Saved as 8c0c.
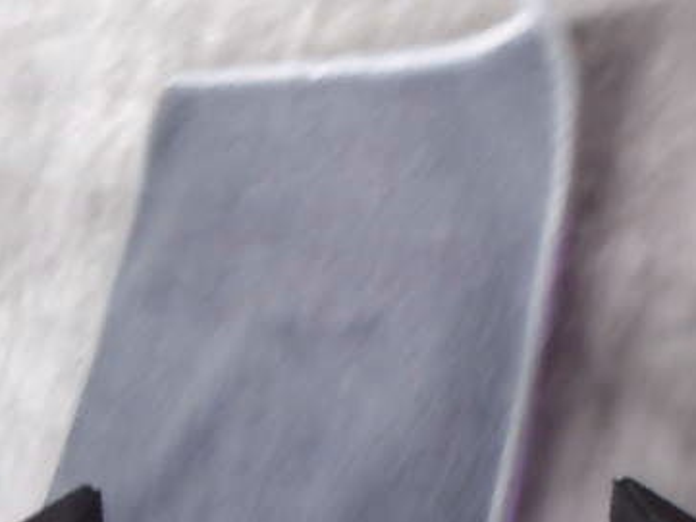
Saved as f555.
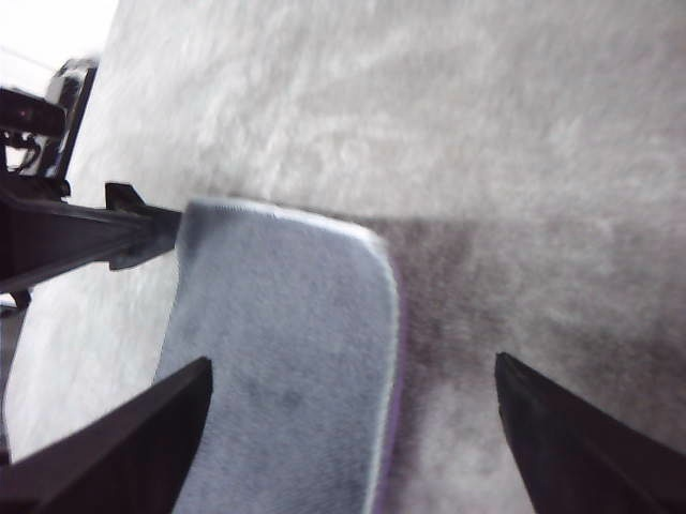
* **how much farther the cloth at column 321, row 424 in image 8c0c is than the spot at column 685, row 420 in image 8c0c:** 7.6 centimeters
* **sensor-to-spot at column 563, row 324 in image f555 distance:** 13.4 centimeters
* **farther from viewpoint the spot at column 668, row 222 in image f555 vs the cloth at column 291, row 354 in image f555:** The cloth at column 291, row 354 in image f555
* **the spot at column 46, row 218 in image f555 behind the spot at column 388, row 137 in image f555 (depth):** 4.2 centimeters
